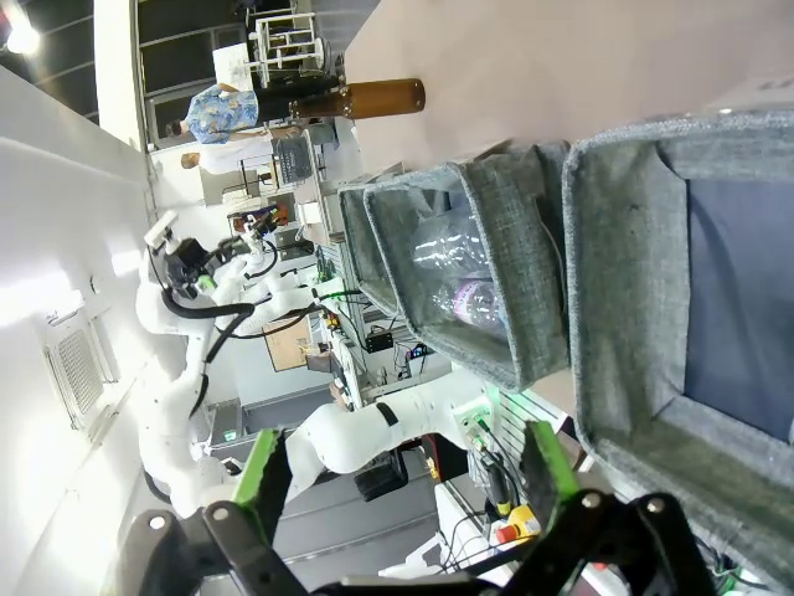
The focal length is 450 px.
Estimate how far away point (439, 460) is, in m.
2.163
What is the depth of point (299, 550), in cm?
375.0
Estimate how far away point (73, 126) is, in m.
2.989
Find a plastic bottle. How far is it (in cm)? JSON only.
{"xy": [448, 245], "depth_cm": 52.3}
